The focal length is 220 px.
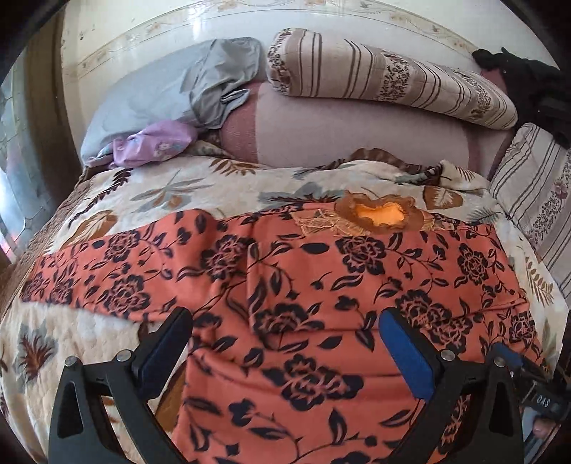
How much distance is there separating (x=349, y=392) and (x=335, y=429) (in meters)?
0.036

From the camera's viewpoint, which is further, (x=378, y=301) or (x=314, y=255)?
(x=314, y=255)

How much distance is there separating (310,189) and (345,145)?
7.09 inches

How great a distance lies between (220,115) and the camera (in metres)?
0.465

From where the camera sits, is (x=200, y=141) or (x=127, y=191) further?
(x=200, y=141)

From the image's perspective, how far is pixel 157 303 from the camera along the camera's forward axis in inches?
8.18

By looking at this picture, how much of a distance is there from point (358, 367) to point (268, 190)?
32.8cm

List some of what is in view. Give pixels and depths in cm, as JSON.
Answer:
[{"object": "cream leaf-patterned blanket", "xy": [221, 188], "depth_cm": 40.2}, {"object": "mauve pillow", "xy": [350, 131], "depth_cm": 45.3}, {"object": "striped bolster", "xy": [385, 78], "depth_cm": 32.2}, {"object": "purple cloth", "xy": [153, 142], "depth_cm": 39.7}, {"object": "grey pillow", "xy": [171, 96], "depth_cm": 41.9}]

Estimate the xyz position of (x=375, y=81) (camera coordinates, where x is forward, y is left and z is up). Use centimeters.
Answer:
(33.7, -19.0, 34.2)

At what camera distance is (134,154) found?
38.5 centimetres

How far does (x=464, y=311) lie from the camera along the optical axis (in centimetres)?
19.9

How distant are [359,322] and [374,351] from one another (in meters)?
0.035

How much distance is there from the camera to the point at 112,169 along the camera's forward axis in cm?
43.9

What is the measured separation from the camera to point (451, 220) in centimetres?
31.9

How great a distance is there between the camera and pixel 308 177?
44.0cm

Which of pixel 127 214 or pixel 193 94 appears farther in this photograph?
pixel 193 94

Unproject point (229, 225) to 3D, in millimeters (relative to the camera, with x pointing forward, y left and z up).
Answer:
(301, 77, 27)

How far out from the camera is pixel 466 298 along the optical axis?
211 mm
